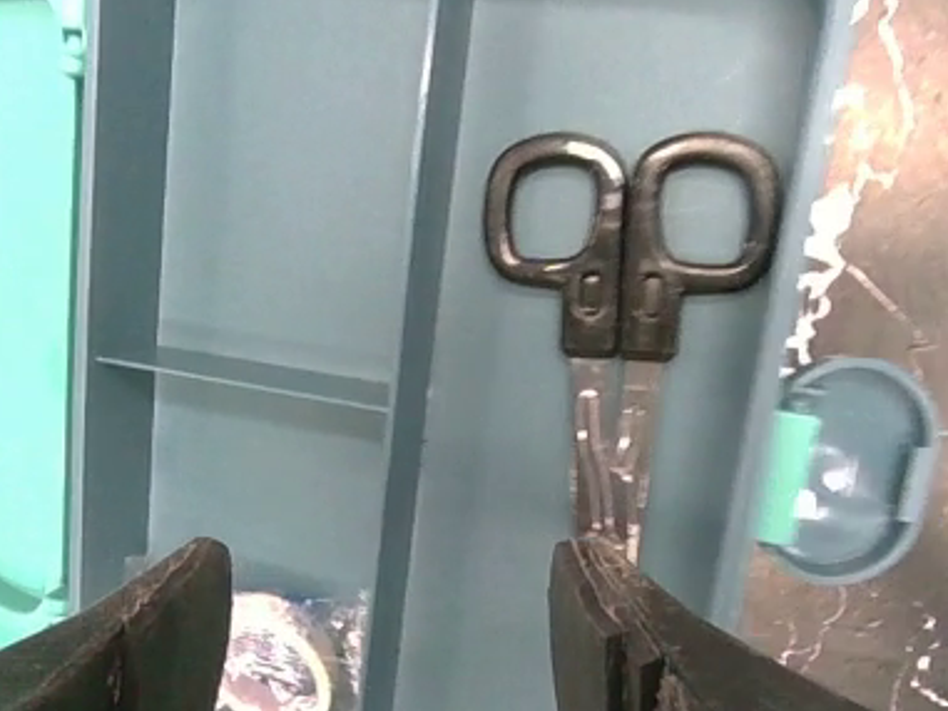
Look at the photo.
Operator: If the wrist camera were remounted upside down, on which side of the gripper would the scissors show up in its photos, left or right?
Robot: left
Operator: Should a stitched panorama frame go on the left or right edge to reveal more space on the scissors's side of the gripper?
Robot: right
